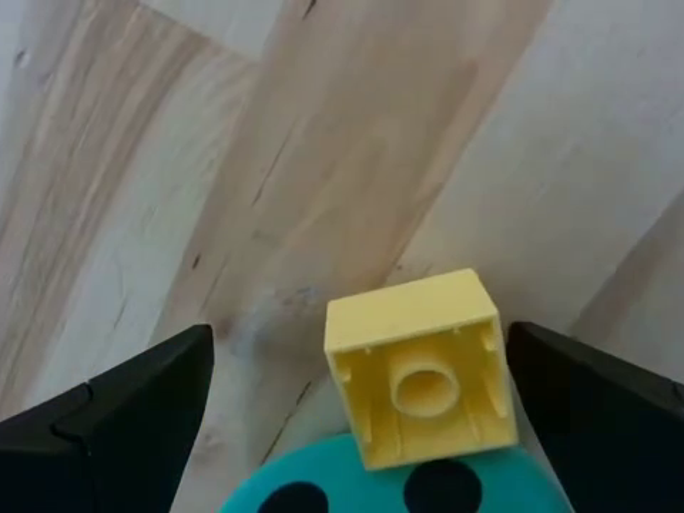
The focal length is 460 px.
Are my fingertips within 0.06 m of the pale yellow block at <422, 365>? Yes.
